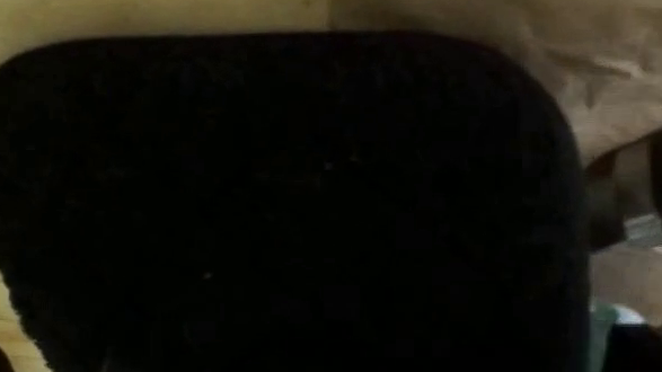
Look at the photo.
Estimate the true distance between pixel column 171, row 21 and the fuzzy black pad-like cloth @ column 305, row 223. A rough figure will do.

Roughly 0.06 m.

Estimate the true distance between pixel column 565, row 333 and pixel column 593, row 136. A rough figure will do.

Roughly 0.05 m.

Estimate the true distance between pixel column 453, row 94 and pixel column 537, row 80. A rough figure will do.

Roughly 0.03 m.

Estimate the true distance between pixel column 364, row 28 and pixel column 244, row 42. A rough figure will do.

Roughly 0.03 m.

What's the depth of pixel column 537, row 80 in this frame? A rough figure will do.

Roughly 0.20 m.

